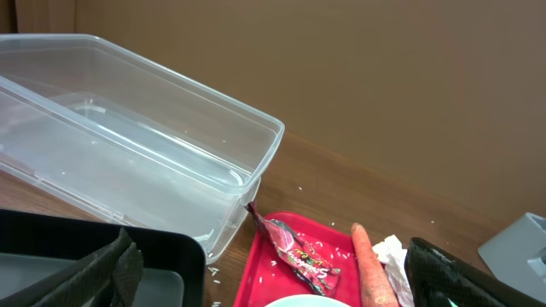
Prompt: How far would the fingers have to move in a straight line to touch the black tray located at (44,241), in inches?
Response: 9 inches

